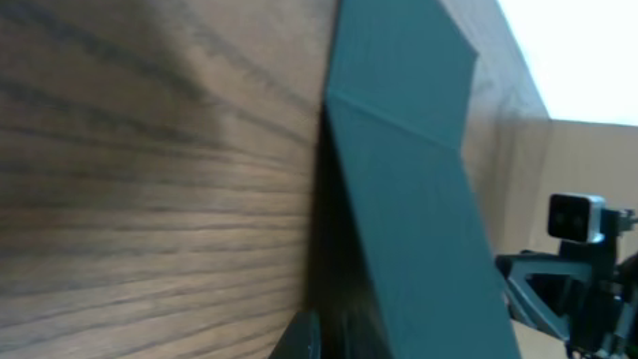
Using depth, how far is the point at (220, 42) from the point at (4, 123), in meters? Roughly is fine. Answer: The distance is about 0.06 m.
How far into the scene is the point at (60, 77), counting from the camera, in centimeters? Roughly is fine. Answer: Roughly 9 cm.
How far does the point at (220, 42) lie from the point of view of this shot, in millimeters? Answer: 122 mm from the camera.
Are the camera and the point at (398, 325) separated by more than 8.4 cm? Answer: Yes
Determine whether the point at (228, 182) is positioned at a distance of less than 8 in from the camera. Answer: Yes
